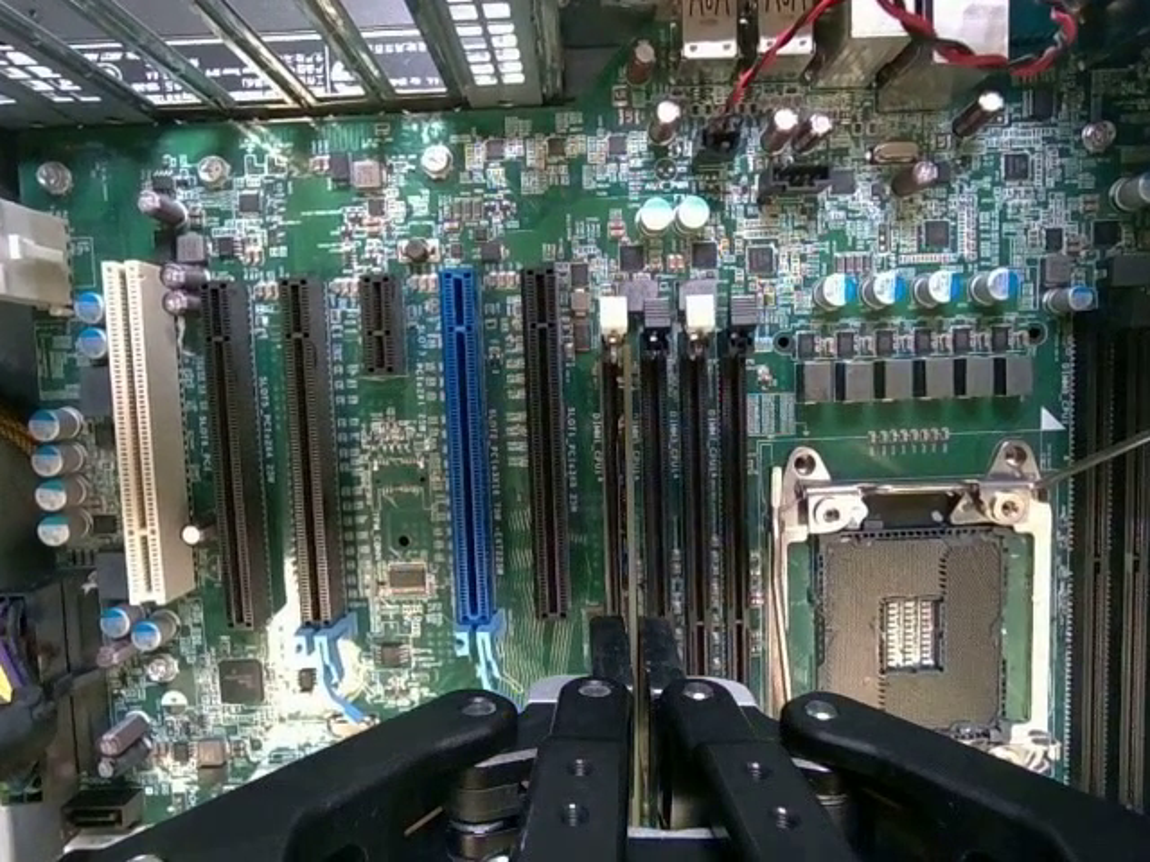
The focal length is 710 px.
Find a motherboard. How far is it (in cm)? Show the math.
Position in the image: (437, 390)
Edge pixels: (43, 440), (1074, 391)
Span in pixels = √((1074 − 43)² + (440 − 391)²) = 1032 px
True span ≈ 26.8 cm
Distance = focal length × true span ÷ span in pixels = 710 × 26.8 ÷ 1032 = 18.4 cm
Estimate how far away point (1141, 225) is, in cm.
18.2
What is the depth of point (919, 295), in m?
0.181
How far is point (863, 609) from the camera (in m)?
0.188
